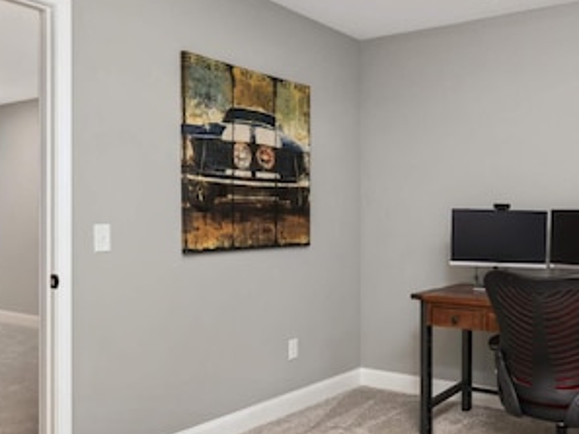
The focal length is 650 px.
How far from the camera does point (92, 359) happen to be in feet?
9.53

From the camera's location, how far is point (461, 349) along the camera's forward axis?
13.3 ft

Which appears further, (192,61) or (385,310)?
(385,310)

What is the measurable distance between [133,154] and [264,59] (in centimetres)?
108

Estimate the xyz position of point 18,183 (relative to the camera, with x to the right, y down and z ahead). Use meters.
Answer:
(-2.89, -0.35, 7.53)

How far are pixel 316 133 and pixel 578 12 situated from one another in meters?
1.71

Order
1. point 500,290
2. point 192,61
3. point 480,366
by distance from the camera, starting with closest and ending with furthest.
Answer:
point 500,290
point 192,61
point 480,366

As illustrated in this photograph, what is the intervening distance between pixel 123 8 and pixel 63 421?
5.86ft

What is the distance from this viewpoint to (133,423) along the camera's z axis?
307 cm

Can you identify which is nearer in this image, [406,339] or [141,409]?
[141,409]

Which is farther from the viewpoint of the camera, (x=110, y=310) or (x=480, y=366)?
(x=480, y=366)

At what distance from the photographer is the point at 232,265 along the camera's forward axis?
358 centimetres

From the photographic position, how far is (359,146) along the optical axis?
451cm

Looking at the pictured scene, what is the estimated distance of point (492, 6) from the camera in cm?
371

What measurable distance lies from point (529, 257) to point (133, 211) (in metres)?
2.09

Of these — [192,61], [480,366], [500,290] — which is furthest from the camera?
[480,366]

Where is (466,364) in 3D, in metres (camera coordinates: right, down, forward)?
(1.08, 0.90, 3.82)

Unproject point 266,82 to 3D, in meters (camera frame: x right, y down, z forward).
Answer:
(-0.12, -0.76, 3.74)

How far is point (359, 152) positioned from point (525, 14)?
1411mm

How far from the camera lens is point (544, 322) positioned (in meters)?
2.54

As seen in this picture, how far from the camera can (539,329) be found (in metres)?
2.57

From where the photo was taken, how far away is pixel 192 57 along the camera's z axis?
3314 millimetres

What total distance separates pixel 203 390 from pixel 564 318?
6.07 feet
